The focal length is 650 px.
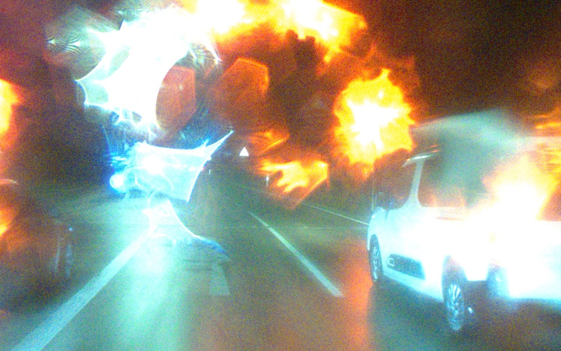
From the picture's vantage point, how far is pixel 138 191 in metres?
32.8

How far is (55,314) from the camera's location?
22.1ft

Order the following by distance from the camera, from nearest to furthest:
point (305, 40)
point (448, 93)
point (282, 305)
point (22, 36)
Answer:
point (282, 305) < point (22, 36) < point (305, 40) < point (448, 93)

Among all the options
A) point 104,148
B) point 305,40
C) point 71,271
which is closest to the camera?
point 71,271

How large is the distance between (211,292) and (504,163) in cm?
415

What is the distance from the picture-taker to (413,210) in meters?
7.55

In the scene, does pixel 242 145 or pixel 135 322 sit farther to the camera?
pixel 242 145

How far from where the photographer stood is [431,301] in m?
6.65

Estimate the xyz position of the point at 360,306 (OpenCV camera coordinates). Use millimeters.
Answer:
(915, 1431, 7548)

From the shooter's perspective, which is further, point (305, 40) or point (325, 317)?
point (305, 40)

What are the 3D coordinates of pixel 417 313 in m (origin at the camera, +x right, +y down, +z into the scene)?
(1.51, 1.45, 7.28)

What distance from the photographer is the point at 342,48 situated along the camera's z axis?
37.5 metres

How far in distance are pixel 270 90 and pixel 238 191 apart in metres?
14.2

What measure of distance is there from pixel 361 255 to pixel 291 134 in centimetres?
4833

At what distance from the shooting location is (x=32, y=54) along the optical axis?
12014mm

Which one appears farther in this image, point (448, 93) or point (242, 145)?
point (242, 145)

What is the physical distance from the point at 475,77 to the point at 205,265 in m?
16.3

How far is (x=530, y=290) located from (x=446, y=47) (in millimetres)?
21644

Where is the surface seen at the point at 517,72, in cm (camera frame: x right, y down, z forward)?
(747, -308, 2098)

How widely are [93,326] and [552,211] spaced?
169 inches

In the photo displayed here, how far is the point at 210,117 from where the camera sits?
59.3m

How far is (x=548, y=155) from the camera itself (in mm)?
5415

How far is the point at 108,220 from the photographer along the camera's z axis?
32.4 meters
